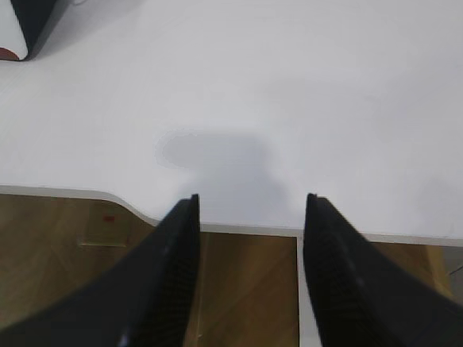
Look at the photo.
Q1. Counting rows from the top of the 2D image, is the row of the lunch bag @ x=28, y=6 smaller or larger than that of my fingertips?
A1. The row number is smaller for the lunch bag @ x=28, y=6.

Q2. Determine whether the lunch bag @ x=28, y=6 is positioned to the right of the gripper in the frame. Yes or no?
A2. no

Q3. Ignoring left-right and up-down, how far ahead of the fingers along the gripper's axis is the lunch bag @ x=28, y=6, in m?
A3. 0.312 m or so.

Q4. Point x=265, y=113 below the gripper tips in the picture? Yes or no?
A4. No.

